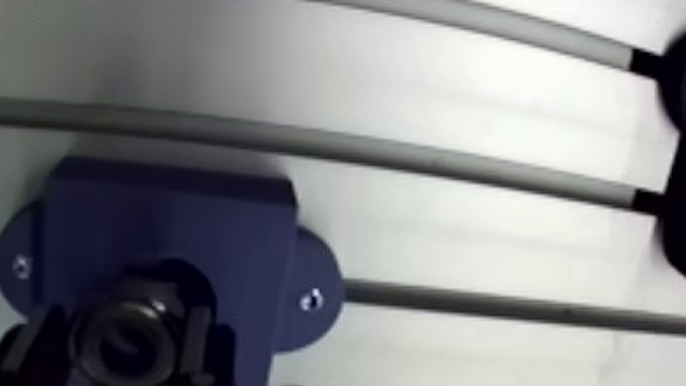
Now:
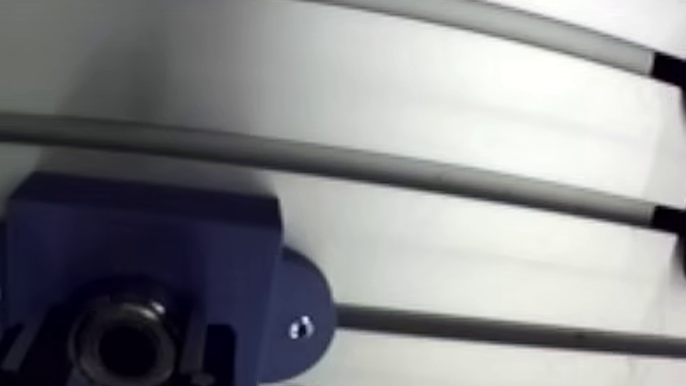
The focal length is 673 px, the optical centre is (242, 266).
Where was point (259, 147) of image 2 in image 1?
[272, 133]
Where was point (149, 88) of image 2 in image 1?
[174, 79]
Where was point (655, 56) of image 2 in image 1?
[633, 52]
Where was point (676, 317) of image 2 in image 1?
[656, 293]
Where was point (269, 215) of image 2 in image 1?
[284, 196]
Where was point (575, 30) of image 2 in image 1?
[558, 28]
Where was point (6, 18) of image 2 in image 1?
[42, 14]
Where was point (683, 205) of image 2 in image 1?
[661, 188]
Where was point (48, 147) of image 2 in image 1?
[79, 133]
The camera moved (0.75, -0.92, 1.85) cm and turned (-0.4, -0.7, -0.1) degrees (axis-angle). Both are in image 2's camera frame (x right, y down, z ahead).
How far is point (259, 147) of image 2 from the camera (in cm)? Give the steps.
Match in image 1: (272, 133)
Lens distortion: small
Corrected for the turn = (272, 133) rotated by (0.4, 0.7, 0.1) degrees = (281, 128)
Disparity in x = 281 - 259 = 22 px
Pixels from centre = 281 - 242 = 39 px
Depth = (focal length × move right - pixels from centre × move ahead) / disparity = (673 × 0.75 - 39 × 1.85) / 22 = (504.75 - 72.15) / 22 = 432.6 / 22 = 19.7 cm
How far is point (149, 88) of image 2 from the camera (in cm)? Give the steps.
Match in image 1: (174, 79)
Lens distortion: small
Corrected for the turn = (174, 79) rotated by (0.4, 0.7, 0.1) degrees = (183, 74)
Disparity in x = 183 - 149 = 34 px
Pixels from centre = 183 - 242 = -59 px
Depth = (focal length × move right - pixels from centre × move ahead) / disparity = (673 × 0.75 - (-59) × 1.85) / 34 = (504.75 - (-109.15)) / 34 = 613.9 / 34 = 18.1 cm
